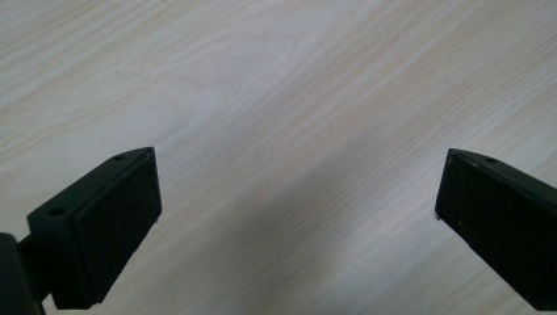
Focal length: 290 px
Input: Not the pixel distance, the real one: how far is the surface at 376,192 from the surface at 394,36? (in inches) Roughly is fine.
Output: 3
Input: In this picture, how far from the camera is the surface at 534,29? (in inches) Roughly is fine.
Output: 6
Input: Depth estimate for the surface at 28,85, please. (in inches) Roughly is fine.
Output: 6
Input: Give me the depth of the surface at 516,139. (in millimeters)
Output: 147
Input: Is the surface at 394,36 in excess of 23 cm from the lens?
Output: No
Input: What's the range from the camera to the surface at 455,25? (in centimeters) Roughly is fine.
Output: 15
